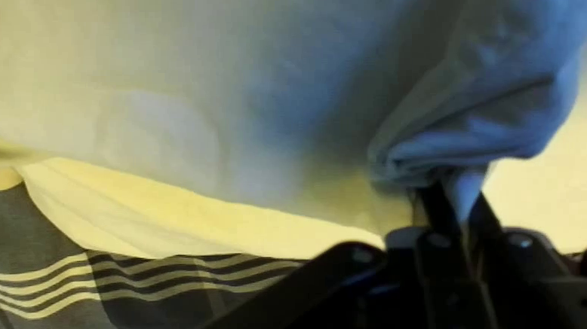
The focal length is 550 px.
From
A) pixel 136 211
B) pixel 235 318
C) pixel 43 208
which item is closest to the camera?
pixel 235 318

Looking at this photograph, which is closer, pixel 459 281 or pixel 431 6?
pixel 459 281

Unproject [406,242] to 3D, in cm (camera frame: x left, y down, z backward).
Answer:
(-2.8, 1.9, -13.3)

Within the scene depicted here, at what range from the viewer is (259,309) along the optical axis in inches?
4.09

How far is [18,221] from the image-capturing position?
342 mm

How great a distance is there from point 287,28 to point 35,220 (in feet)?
0.765

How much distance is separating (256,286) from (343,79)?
0.217 metres

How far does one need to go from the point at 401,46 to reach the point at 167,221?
0.142 meters

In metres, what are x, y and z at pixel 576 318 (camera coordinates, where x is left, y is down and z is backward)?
(-0.047, 0.026, -0.089)

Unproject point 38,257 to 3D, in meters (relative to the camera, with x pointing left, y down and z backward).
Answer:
(0.156, 0.058, -0.357)

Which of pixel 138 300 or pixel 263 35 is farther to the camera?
pixel 138 300

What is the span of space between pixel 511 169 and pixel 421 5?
0.074m

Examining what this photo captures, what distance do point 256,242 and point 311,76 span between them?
0.104 m

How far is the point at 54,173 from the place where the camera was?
0.874ft

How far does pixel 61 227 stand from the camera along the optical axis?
0.320m

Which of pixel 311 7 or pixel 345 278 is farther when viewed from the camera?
pixel 311 7

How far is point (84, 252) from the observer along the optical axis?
14.36 inches

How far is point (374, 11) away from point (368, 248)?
83 mm

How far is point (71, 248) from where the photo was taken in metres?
0.358

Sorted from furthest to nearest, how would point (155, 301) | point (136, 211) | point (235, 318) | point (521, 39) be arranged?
point (155, 301) → point (136, 211) → point (521, 39) → point (235, 318)

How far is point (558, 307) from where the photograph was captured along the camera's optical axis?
0.302 feet

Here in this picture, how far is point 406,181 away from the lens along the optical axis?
6.61 inches

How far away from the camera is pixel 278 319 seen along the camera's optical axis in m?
0.100
